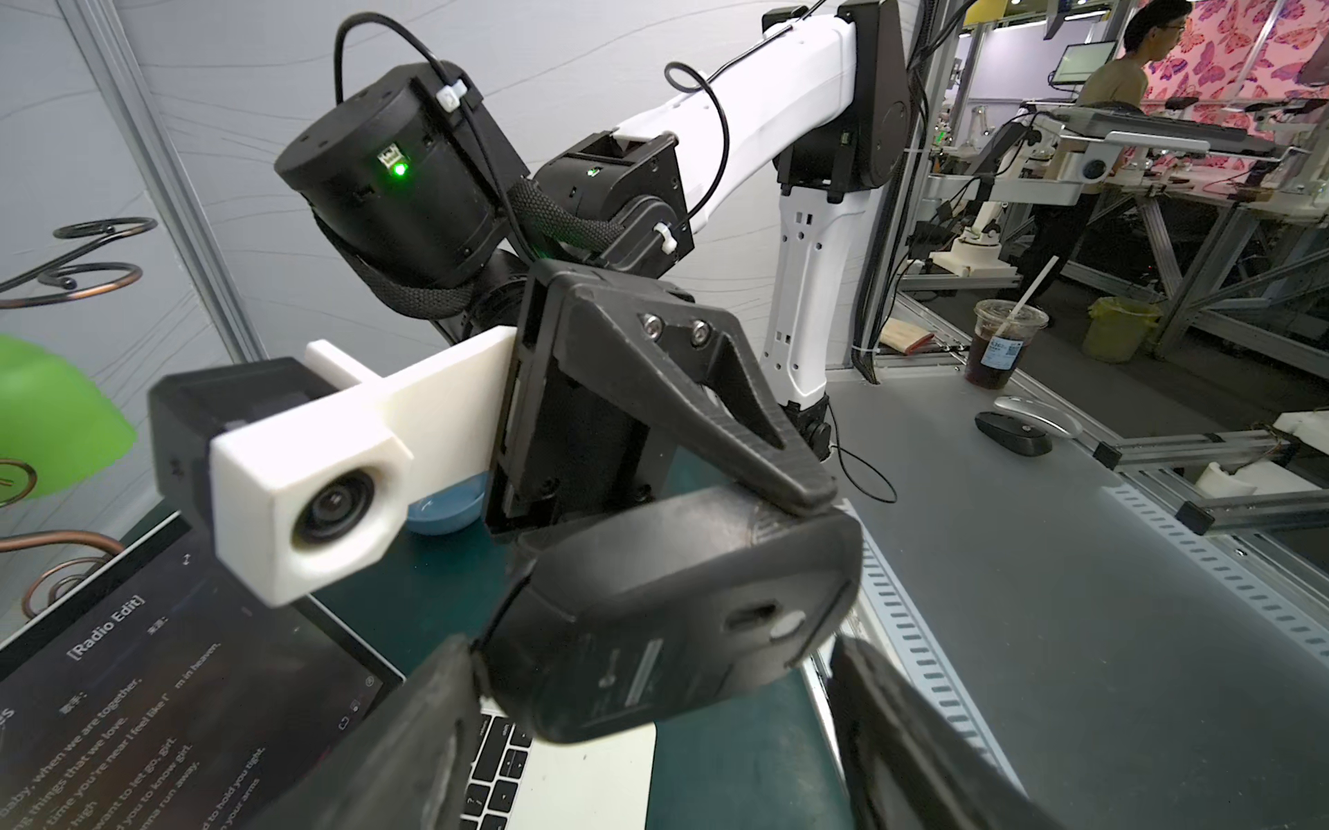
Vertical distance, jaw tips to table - 0.31 m
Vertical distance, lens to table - 0.40 m
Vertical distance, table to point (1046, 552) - 0.00 m
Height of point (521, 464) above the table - 0.31 m
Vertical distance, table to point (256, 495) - 0.33 m
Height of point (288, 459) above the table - 0.34 m
